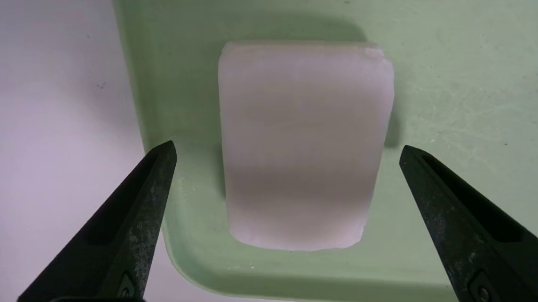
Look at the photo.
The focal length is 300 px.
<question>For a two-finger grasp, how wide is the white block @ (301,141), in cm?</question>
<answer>Approx. 5.9 cm.</answer>
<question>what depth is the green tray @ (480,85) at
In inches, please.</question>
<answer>Approx. 4.7 in.</answer>
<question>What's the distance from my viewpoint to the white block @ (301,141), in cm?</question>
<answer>Approx. 10.9 cm.</answer>
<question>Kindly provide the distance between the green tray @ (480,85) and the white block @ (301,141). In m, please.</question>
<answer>Approx. 0.078 m.</answer>
